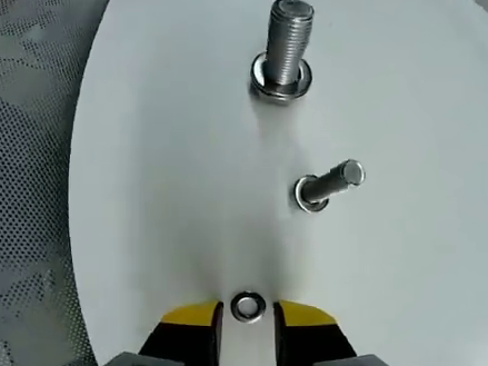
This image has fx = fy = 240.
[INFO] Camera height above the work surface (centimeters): 12.9
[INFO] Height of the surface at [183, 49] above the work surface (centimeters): 0.0
